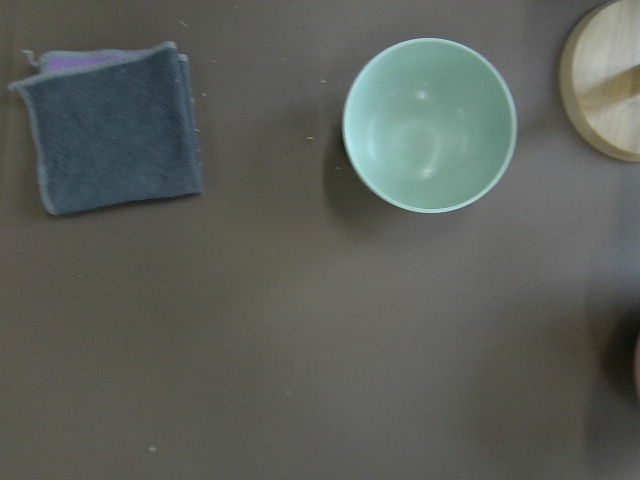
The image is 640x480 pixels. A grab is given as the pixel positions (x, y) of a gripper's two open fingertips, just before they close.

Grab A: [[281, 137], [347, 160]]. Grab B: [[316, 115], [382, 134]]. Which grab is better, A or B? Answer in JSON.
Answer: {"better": "B", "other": "finger_hits_object"}

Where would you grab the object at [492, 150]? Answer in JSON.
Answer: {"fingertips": [[414, 147], [505, 197]]}

